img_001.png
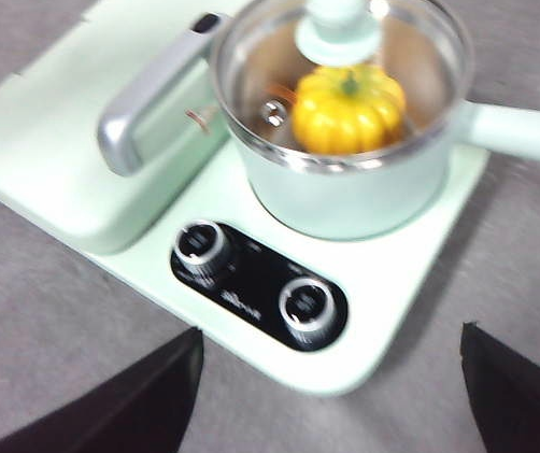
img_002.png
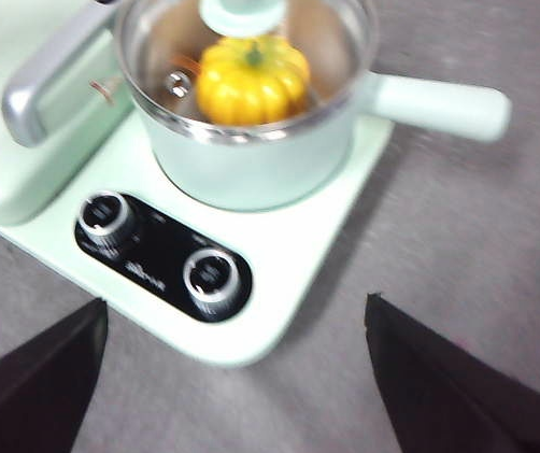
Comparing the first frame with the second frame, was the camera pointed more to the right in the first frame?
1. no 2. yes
1. no
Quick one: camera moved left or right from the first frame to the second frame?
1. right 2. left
1. right
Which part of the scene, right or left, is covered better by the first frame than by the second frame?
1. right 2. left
2. left
